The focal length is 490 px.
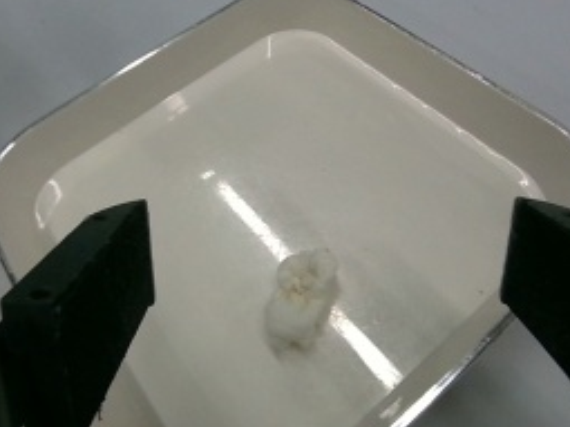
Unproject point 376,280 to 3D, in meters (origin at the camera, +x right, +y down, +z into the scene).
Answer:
(0.026, 0.019, 0.140)

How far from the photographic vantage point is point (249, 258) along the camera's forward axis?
150mm

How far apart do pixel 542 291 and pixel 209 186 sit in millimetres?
110

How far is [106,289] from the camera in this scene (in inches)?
2.88

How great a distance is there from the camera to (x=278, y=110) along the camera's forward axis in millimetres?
180

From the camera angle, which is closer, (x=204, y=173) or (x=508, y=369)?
(x=508, y=369)

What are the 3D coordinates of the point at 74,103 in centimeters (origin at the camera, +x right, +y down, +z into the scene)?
(-7.5, -3.9, 17.3)

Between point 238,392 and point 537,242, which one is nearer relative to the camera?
point 537,242

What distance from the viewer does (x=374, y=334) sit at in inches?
5.21

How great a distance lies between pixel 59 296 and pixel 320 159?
0.379 ft

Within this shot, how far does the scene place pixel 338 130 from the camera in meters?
0.17

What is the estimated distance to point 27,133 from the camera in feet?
0.55

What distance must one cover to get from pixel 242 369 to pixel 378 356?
0.04 metres

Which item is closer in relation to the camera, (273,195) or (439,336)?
(439,336)

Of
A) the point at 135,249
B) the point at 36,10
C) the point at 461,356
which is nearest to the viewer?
the point at 135,249

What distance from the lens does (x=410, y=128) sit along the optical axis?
167 mm

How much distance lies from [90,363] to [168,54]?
14.3 cm

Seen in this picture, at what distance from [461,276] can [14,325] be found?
4.47 inches

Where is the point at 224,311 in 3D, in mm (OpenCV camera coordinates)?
(-17, 28, 142)

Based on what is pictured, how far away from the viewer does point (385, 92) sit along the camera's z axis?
17.7 centimetres

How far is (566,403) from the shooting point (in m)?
0.12

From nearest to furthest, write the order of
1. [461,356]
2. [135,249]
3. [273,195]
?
[135,249]
[461,356]
[273,195]

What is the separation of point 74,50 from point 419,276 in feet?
0.60
